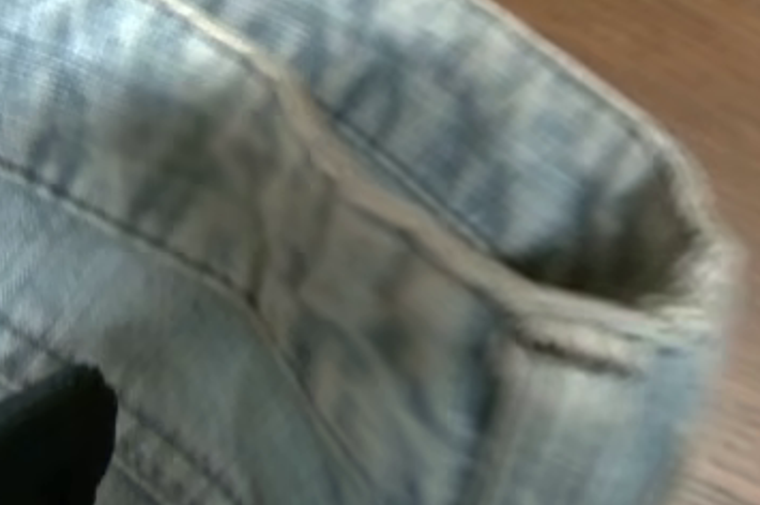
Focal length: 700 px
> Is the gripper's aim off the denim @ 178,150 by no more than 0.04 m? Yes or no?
no
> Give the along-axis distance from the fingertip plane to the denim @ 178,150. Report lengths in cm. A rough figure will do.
8
